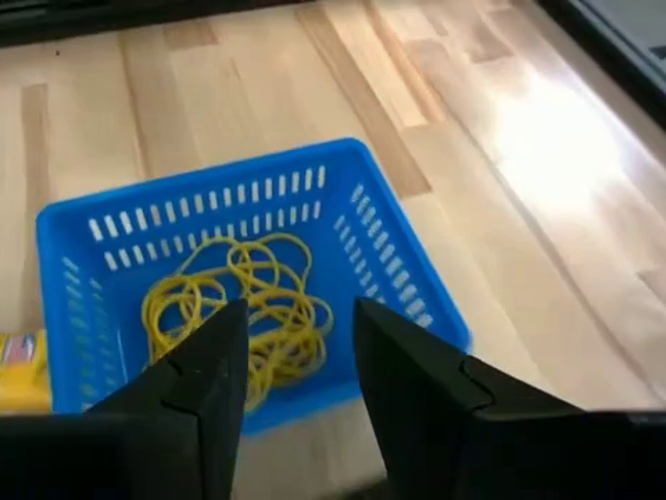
What is the current distance between the fingertips and the slotted blue plastic tray near (398,289)? Answer in a sentence.
=> The fingertips are 10.6 cm from the slotted blue plastic tray near (398,289).
